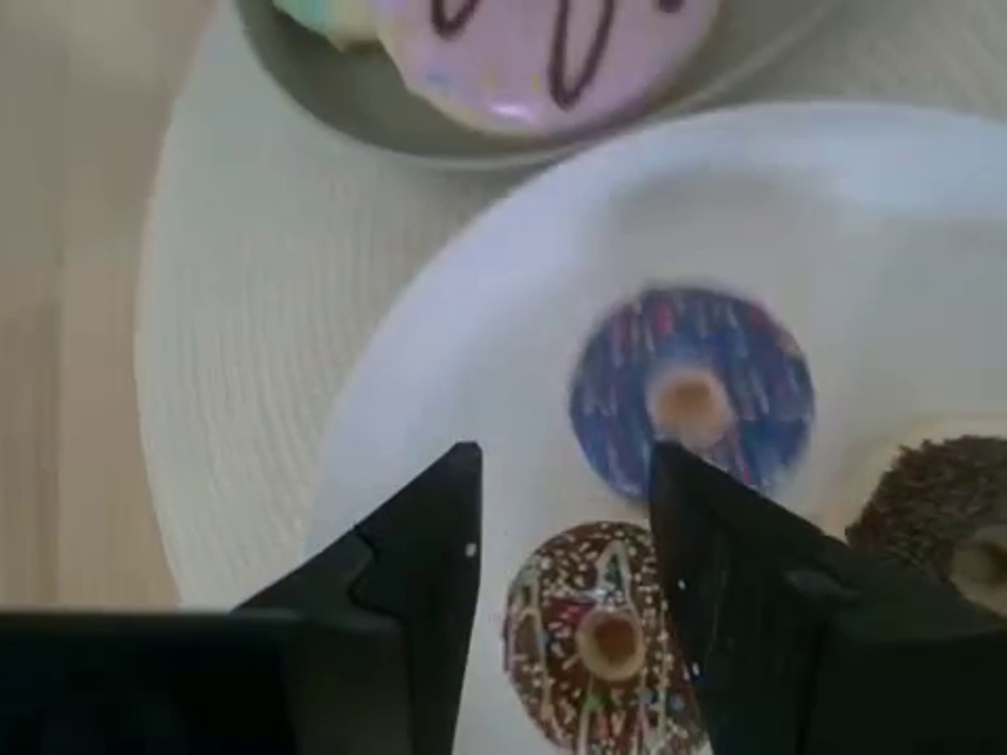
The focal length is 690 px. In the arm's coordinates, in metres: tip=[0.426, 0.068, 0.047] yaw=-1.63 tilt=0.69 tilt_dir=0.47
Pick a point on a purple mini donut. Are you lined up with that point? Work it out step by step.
Purple mini donut: at (692, 393)
Going straight down, the gripper lands at: (622, 495)
Error right in the image ≈ 0.016 m
Error up in the image ≈ 0.020 m
Image right, in the arm's axes = (cos(yaw), sin(yaw)) = (cos(-1.63), sin(-1.63)) = (-0.059, -0.998)
Image up, in the arm's axes = (-sin(yaw), cos(yaw)) = (0.998, -0.059)
Move = error right × image right + error up × image up = 0.016 × (-0.059, -0.998) + 0.020 × (0.998, -0.059) = (0.019, -0.017) m
New position = tip + move = (0.426, 0.068) + (0.019, -0.017) = (0.445, 0.051) m
Distance to move = √(0.019² + (-0.017)²) = 0.025 m
Lined up (within 0.02 m)? 0.025 ≥ 0.02, so no
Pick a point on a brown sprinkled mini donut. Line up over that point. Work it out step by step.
Brown sprinkled mini donut: at (601, 642)
Going straight down, the gripper lands at: (622, 495)
Error right in the image ≈ -0.004 m
Error up in the image ≈ -0.028 m
Image right, in the arm's axes = (cos(yaw), sin(yaw)) = (cos(-1.63), sin(-1.63)) = (-0.059, -0.998)
Image up, in the arm's axes = (-sin(yaw), cos(yaw)) = (0.998, -0.059)
Move = error right × image right + error up × image up = -0.004 × (-0.059, -0.998) + (-0.028) × (0.998, -0.059) = (-0.028, 0.006) m
New position = tip + move = (0.426, 0.068) + (-0.028, 0.006) = (0.398, 0.074) m
Distance to move = √((-0.028)² + 0.006²) = 0.029 m
Already lined up (within 0.02 m)? 0.029 ≥ 0.02, so no
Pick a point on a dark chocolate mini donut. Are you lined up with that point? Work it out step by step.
Dark chocolate mini donut: at (982, 549)
Going straight down, the gripper lands at: (622, 495)
Error right in the image ≈ 0.062 m
Error up in the image ≈ -0.010 m
Image right, in the arm's axes = (cos(yaw), sin(yaw)) = (cos(-1.63), sin(-1.63)) = (-0.059, -0.998)
Image up, in the arm's axes = (-sin(yaw), cos(yaw)) = (0.998, -0.059)
Move = error right × image right + error up × image up = 0.062 × (-0.059, -0.998) + (-0.010) × (0.998, -0.059) = (-0.014, -0.061) m
New position = tip + move = (0.426, 0.068) + (-0.014, -0.061) = (0.412, 0.007) m
Distance to move = √((-0.014)² + (-0.061)²) = 0.063 m
Lined up (within 0.02 m)? 0.063 ≥ 0.02, so no
